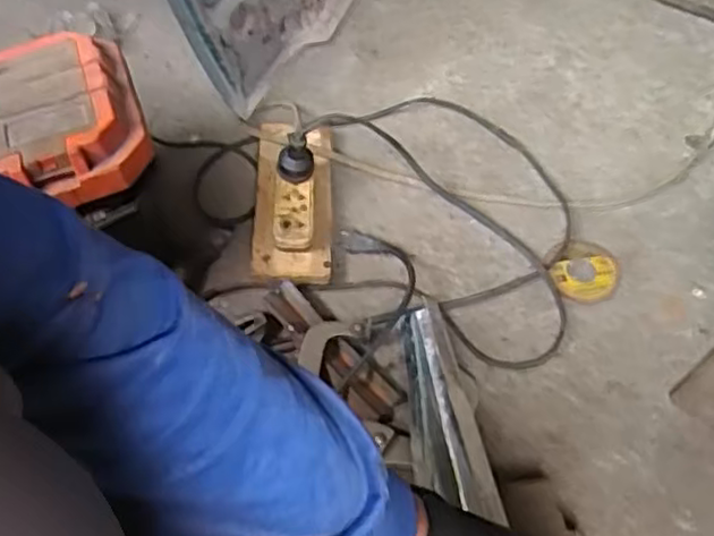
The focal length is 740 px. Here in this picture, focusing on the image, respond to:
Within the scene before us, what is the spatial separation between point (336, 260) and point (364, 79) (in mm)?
262

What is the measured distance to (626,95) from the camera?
2.886 feet

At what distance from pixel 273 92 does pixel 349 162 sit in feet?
0.436

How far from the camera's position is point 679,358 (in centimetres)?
71.6

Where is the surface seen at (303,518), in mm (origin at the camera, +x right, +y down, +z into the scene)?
(-28, 123, 381)

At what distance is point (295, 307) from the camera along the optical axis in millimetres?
729

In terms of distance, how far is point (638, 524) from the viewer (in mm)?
640

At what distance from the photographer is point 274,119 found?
857mm

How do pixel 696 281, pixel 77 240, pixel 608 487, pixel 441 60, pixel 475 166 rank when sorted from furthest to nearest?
pixel 441 60 > pixel 475 166 > pixel 696 281 > pixel 608 487 > pixel 77 240

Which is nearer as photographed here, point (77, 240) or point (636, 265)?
point (77, 240)

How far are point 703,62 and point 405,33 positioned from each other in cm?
35.5

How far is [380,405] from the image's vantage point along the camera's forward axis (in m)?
0.688

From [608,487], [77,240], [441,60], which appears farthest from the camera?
[441,60]

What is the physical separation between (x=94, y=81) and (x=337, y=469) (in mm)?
410

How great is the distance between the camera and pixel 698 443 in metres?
0.674

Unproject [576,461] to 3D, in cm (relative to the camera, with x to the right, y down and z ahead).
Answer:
(18.3, 16.1, 66.4)

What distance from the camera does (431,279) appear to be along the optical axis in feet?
2.488

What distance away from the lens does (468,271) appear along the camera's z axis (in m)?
0.767

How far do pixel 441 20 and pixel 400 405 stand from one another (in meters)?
0.523

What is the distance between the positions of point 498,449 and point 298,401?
337 mm

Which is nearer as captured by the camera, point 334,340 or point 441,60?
point 334,340

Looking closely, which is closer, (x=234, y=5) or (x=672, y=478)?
(x=672, y=478)

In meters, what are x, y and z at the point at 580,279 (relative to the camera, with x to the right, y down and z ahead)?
(0.218, 0.009, 0.756)
